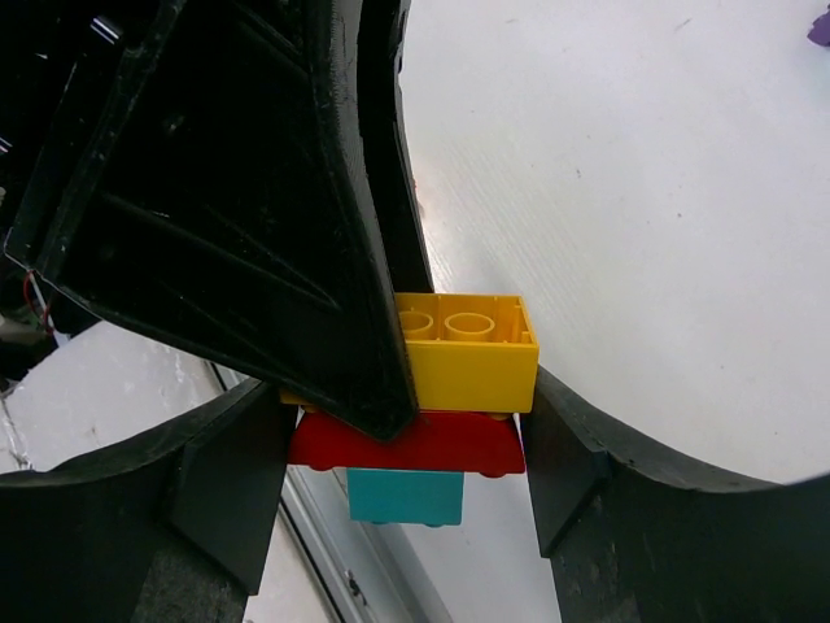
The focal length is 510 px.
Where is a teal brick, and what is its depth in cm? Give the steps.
Position in the image: (384, 496)
Edges: (349, 495), (462, 500)
Span in the image = √((462 - 349)² + (500 - 495)²) = 113 px
Physical span ≈ 3.1 cm
Distance from the camera = focal length × physical span / span in the image = 510 × 3.1 / 113 = 14.0 cm
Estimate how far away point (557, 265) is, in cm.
36.3
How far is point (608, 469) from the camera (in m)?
0.075
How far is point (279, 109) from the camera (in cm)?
8.6
